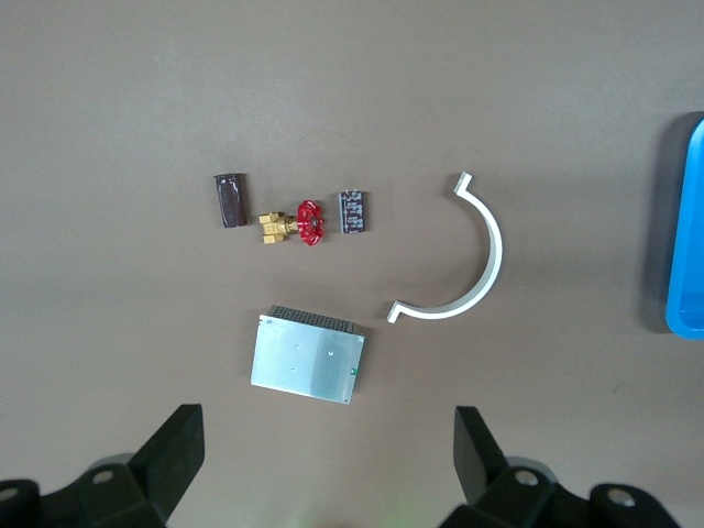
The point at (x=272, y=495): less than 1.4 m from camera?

yes

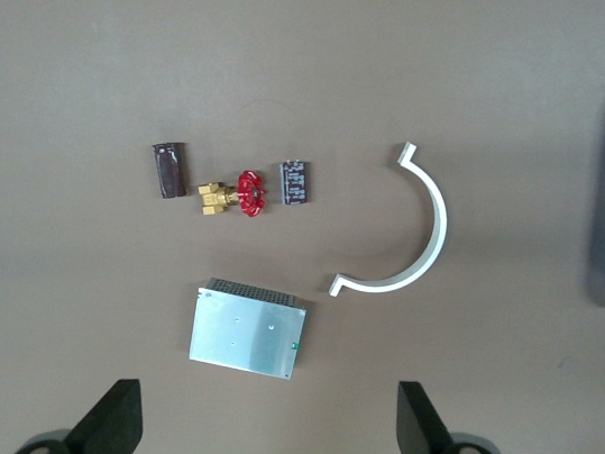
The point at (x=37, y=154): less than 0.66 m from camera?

yes

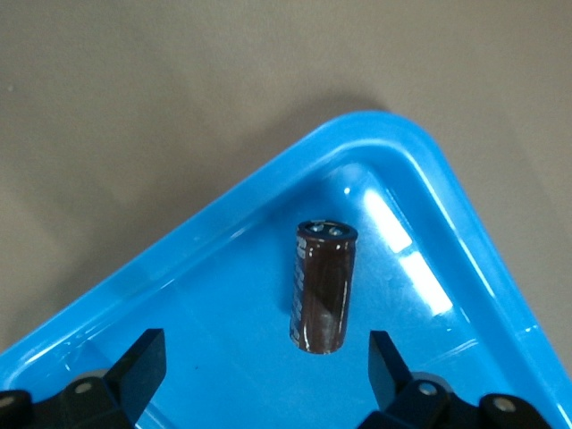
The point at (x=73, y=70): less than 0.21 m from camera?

yes

